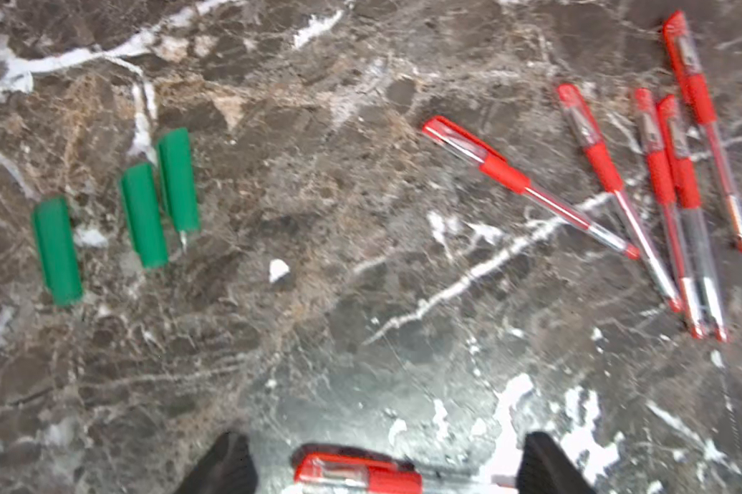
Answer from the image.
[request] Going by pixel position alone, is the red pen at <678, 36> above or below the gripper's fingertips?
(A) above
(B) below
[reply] (A) above
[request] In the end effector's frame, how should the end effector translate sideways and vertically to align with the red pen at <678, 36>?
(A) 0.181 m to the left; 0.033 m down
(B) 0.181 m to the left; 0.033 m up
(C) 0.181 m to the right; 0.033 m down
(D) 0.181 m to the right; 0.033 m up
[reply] (D) 0.181 m to the right; 0.033 m up
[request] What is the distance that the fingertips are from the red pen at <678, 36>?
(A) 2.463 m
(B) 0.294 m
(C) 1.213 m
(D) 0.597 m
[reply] (B) 0.294 m
